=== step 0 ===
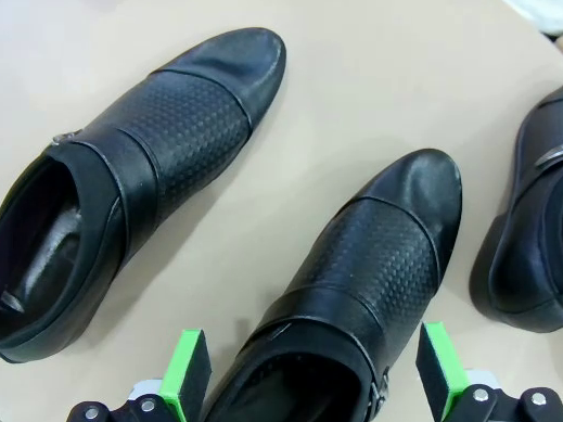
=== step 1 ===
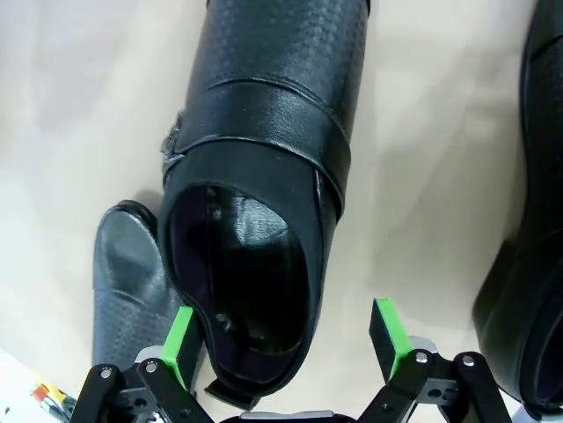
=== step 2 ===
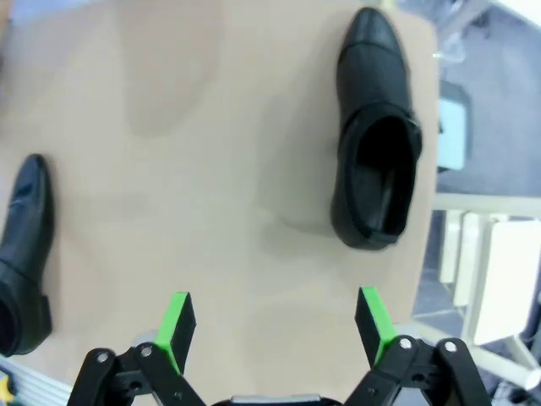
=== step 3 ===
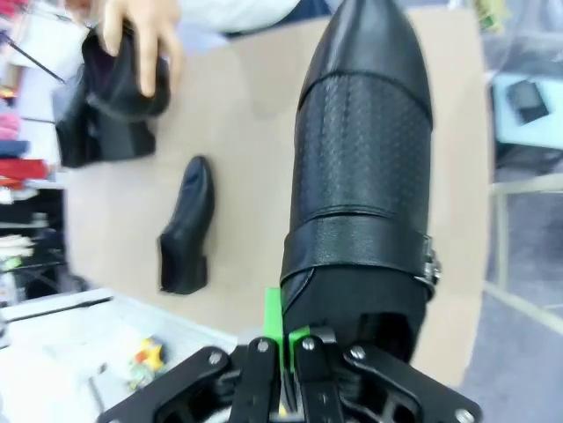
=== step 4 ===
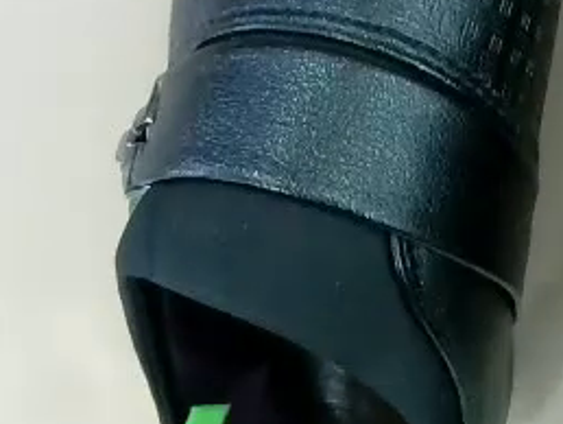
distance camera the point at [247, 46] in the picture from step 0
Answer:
25.9 cm
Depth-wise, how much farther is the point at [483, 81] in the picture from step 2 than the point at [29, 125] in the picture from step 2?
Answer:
80.1 cm
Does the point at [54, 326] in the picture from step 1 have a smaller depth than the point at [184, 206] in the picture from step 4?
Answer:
no
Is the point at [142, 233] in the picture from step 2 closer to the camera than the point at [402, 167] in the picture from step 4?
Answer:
no
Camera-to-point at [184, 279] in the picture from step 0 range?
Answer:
25.2 cm
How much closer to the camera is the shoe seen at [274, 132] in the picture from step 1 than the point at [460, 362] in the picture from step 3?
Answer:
30.5 cm
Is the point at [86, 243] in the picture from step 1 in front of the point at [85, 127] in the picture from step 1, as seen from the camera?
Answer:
no
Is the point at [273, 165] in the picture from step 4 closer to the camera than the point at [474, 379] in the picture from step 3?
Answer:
yes
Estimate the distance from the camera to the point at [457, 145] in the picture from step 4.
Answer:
11.6 cm
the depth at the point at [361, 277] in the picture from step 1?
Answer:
20.3 cm
